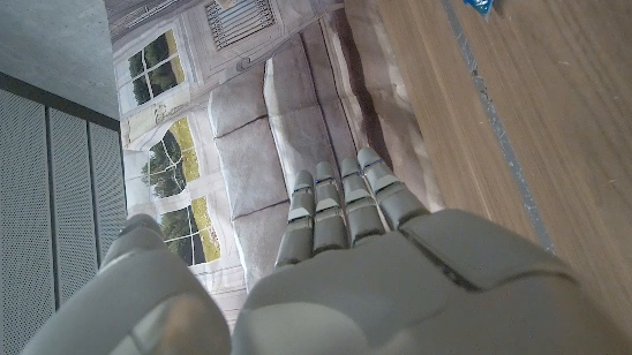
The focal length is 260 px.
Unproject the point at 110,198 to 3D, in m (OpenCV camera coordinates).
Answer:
(-1.167, 0.112, 1.378)

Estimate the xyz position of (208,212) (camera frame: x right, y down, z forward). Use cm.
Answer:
(-26.2, 7.9, 60.0)

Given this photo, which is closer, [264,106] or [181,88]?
[264,106]

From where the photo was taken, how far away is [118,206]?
4.611ft

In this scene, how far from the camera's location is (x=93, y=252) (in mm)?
1215

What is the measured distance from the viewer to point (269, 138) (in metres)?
0.58

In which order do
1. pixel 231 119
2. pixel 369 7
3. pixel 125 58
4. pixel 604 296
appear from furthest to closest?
pixel 125 58, pixel 369 7, pixel 231 119, pixel 604 296

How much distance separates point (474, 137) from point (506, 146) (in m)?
0.07

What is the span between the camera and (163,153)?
2.287 ft

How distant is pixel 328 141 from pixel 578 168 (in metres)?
0.41

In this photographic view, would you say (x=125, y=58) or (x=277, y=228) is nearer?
(x=277, y=228)

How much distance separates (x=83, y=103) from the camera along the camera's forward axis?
1376 millimetres

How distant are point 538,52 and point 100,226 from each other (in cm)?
172.7

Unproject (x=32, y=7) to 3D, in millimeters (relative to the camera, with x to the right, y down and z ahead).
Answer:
(-1028, -565, 899)

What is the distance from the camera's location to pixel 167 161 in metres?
0.70

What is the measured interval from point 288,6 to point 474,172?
61.3 cm

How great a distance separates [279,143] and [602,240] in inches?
19.14

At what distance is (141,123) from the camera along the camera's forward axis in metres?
0.76

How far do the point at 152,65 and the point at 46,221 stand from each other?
911 millimetres

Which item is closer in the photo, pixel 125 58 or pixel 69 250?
pixel 125 58

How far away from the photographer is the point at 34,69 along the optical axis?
1118mm

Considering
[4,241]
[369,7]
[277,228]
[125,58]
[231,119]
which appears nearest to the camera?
[277,228]

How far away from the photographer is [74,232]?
3.807ft
